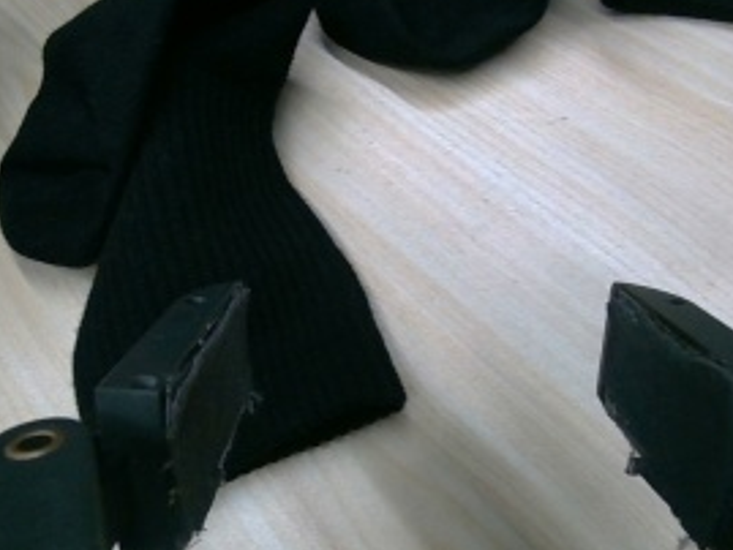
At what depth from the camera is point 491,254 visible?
144 millimetres

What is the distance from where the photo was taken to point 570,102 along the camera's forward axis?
156 millimetres

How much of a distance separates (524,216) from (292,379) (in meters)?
0.069

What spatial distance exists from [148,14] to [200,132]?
0.028 meters

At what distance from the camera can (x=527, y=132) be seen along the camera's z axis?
6.12 inches

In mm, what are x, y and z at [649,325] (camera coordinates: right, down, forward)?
(41, 7, 85)

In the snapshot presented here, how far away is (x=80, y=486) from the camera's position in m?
0.059

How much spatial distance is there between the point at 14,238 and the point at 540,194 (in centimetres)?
14.2

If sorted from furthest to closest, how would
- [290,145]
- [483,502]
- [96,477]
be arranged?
1. [290,145]
2. [483,502]
3. [96,477]

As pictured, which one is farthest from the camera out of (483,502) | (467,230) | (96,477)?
(467,230)

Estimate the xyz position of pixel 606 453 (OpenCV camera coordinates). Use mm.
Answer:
(50, 37, 122)

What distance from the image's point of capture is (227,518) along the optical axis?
133 mm

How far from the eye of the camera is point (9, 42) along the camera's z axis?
0.700 feet

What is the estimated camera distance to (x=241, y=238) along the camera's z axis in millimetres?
148

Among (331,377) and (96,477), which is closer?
(96,477)

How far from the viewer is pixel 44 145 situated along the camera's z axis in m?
0.172

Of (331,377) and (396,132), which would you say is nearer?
(331,377)

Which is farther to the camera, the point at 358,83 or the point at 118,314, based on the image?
the point at 358,83

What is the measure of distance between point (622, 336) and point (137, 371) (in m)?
0.071

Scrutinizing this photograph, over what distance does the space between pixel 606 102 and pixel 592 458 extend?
91 millimetres

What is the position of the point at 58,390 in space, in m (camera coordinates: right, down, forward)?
(-0.081, 0.030, 0.155)

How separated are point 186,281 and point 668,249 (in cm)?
11.1

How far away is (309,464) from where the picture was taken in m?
0.134
